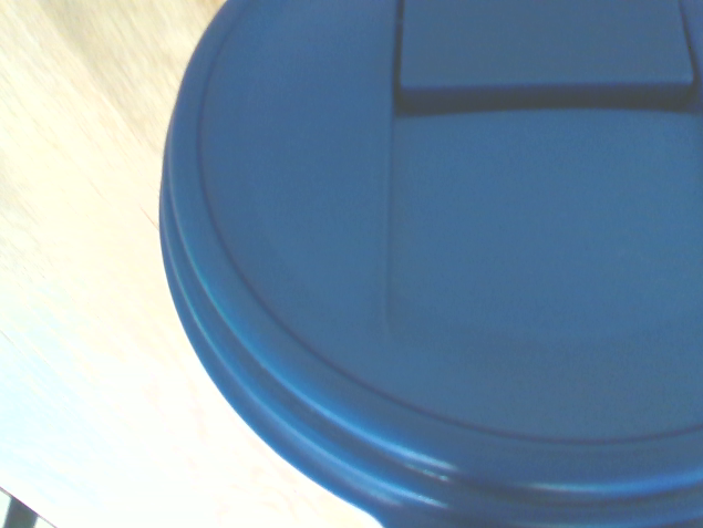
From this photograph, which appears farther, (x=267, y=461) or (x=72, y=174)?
(x=267, y=461)

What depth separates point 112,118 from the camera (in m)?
0.312

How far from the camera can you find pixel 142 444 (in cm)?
45.5

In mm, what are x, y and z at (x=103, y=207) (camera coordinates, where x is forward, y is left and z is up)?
(339, 124, 28)

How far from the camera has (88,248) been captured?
35.2 cm

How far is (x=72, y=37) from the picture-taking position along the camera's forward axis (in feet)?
0.949

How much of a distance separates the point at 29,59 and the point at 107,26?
3.7cm

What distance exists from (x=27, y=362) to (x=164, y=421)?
94 mm

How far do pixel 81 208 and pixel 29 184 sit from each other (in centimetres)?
2.6

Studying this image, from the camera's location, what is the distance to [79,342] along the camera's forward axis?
0.392 metres

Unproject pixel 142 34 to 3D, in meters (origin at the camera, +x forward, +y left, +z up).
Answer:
(0.293, 0.091, 0.100)

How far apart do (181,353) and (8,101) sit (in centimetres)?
17.4

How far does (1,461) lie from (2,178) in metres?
0.219

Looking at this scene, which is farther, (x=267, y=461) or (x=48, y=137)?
(x=267, y=461)

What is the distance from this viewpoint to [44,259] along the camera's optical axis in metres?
0.353

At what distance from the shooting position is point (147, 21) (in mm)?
290

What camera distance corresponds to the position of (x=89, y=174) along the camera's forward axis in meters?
0.327

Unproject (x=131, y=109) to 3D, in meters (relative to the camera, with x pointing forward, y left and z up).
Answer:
(0.311, 0.101, 0.071)

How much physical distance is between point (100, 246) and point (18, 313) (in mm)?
66

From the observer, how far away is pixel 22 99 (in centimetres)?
30.1
